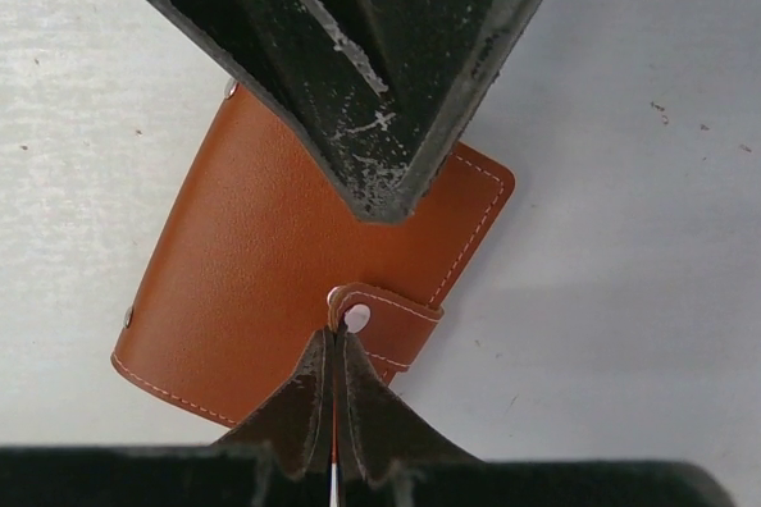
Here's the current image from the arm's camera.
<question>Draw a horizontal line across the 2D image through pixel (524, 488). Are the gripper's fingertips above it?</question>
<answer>yes</answer>
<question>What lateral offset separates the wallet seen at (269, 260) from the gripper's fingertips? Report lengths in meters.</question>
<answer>left 0.017 m</answer>
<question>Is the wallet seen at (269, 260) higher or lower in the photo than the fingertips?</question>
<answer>higher</answer>
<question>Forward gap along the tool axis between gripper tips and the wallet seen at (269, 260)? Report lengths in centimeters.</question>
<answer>1.4 cm</answer>
